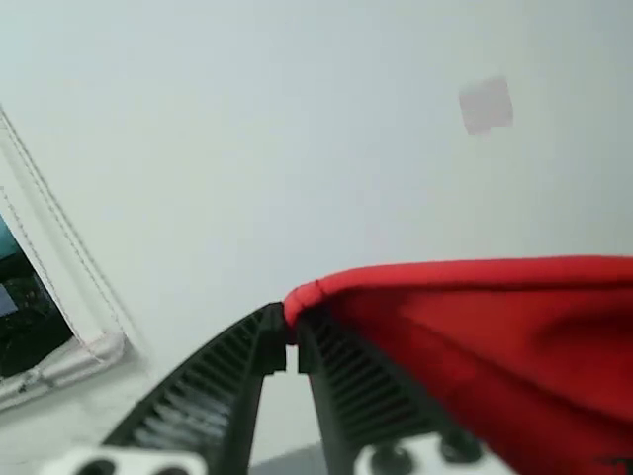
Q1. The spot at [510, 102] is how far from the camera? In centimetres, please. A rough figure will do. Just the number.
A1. 54

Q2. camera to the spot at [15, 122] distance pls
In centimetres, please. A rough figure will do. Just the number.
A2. 53

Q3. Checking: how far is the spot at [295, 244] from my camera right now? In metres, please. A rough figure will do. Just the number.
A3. 0.58

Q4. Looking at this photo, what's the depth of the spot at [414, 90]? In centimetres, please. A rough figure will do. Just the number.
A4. 53

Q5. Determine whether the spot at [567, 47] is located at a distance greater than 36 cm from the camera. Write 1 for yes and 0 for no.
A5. 1

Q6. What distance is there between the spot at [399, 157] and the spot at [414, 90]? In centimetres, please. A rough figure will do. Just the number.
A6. 8

